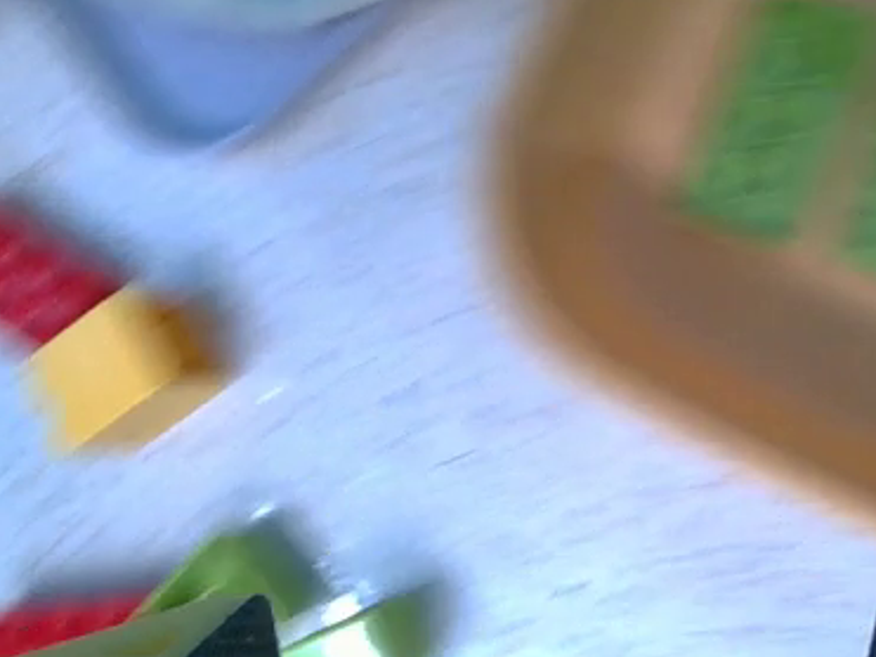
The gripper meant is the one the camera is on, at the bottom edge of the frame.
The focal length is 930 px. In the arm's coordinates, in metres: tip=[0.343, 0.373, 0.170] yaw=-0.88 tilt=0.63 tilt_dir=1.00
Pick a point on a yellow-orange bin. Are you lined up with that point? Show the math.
Yellow-orange bin: at (794, 410)
Going straight down, the gripper lands at: (701, 507)
Error right in the image: about 0.025 m
Error up in the image: about 0.026 m
Image right, in the arm's axes = (cos(yaw), sin(yaw)) = (cos(-0.88), sin(-0.88)) = (0.637, -0.771)
Image up, in the arm's axes = (-sin(yaw), cos(yaw)) = (0.771, 0.637)
Move = error right * image right + error up * image up = 0.025 * (0.637, -0.771) + 0.026 * (0.771, 0.637) = (0.036, -0.003) m
Target = tip + move = (0.343, 0.373) + (0.036, -0.003) = (0.379, 0.370) m
Distance to move = sqrt(0.036^2 + (-0.003)^2) = 0.036 m
Lined up (within 0.02 m)? 0.036 >= 0.02, so no
